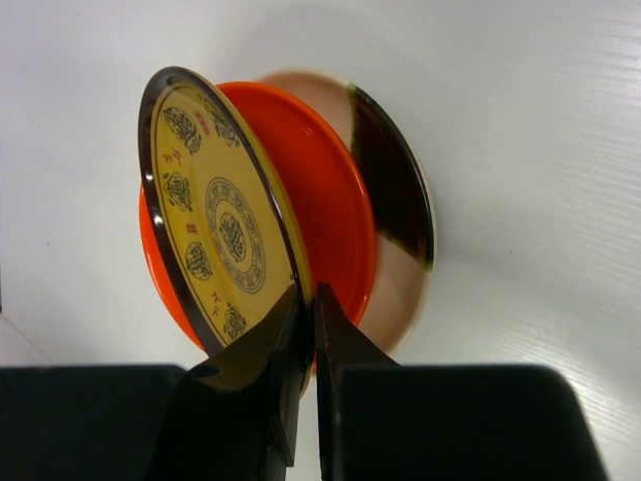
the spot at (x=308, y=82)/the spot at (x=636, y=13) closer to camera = The spot at (x=636, y=13).
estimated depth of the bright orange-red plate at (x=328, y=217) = 0.19 metres.
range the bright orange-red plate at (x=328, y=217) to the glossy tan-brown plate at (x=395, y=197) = 0.03 metres.
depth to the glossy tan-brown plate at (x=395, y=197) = 0.19 metres.
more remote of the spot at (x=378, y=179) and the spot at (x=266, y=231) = The spot at (x=378, y=179).
